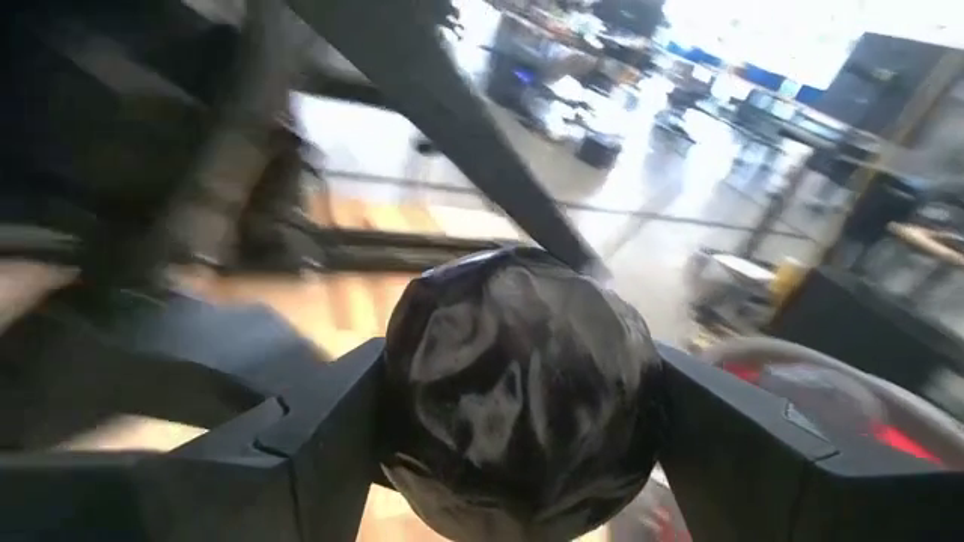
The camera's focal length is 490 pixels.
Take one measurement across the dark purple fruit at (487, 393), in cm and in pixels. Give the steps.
Actual size: about 5.0 cm
Edge pixels: (383, 393), (654, 393)
Apparent size = 654 - 383 = 271 px
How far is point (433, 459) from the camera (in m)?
0.083
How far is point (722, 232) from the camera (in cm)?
392.4
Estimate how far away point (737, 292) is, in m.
2.860
